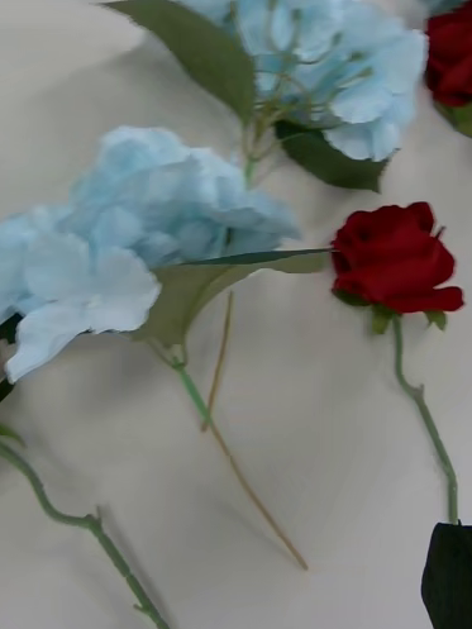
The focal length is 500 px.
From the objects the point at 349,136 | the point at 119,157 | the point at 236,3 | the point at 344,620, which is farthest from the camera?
the point at 344,620

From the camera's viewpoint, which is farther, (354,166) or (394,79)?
(354,166)

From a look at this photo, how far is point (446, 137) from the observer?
0.420 meters

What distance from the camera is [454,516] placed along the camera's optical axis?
39.2 centimetres

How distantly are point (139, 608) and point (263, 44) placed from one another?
1.105 feet

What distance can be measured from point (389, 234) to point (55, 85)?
0.733 ft

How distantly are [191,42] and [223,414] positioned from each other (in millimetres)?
225

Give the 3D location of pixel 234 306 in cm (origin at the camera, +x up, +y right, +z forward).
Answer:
(0.5, -0.1, 32.9)

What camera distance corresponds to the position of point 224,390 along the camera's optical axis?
32.2 centimetres

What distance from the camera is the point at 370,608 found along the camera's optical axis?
14.07 inches

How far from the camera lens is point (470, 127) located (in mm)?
425

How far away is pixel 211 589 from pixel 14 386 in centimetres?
17.3

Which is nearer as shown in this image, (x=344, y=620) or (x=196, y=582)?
(x=196, y=582)

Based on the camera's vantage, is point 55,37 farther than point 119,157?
Yes

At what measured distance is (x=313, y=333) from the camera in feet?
1.156

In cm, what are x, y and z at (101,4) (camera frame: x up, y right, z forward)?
(18.0, -7.7, 27.3)

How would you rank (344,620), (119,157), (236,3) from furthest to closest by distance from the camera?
1. (344,620)
2. (236,3)
3. (119,157)

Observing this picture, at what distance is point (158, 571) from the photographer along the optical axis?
0.978 ft

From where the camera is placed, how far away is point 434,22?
1.270 ft

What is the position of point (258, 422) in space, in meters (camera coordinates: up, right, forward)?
(-0.070, 0.015, 0.331)

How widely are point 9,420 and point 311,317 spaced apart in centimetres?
20.5

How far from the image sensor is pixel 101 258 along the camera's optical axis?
0.182 meters
